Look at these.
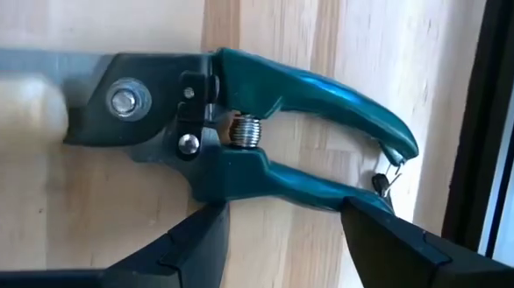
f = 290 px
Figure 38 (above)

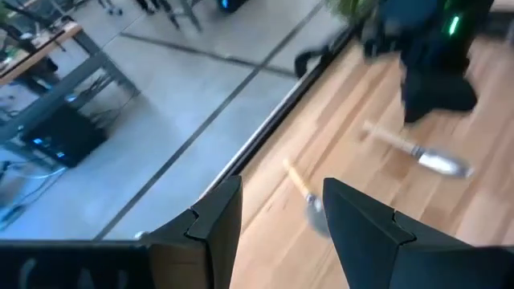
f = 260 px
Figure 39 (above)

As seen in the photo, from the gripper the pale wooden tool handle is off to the right.
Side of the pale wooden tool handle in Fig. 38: left.
